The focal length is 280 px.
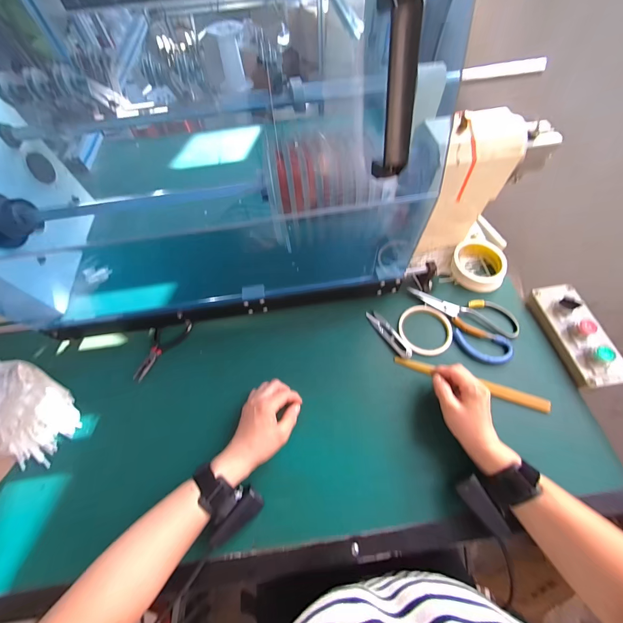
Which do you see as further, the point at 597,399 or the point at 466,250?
the point at 597,399

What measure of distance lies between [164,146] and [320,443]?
0.910 m

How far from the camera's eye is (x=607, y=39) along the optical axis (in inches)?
32.70

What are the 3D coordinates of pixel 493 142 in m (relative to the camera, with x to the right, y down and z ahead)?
(0.259, -0.239, 0.400)

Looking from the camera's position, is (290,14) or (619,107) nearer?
(619,107)

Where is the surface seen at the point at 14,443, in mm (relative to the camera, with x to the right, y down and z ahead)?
(-447, 199, 424)

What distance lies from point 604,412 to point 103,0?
78.63 inches

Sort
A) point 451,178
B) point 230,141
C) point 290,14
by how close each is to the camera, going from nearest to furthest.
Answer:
point 451,178, point 230,141, point 290,14

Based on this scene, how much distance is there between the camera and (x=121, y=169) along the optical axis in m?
0.766

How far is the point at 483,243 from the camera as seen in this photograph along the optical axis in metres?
0.556

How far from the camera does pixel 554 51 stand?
3.121 ft

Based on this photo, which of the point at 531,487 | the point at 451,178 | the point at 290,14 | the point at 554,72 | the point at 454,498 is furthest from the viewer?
the point at 290,14

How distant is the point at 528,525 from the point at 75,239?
0.871 metres

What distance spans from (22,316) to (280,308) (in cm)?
46.3

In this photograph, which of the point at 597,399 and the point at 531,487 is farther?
the point at 597,399

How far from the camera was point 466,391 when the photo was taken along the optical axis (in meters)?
0.383

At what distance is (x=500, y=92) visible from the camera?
1.791 feet

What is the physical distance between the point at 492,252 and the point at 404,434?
0.388 m

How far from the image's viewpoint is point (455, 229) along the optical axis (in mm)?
539

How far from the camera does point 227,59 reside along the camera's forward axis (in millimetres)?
1896

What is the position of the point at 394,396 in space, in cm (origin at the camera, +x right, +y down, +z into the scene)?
(13.3, 13.6, 45.1)

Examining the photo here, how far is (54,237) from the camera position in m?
0.532

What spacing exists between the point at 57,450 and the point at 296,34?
9.232 feet
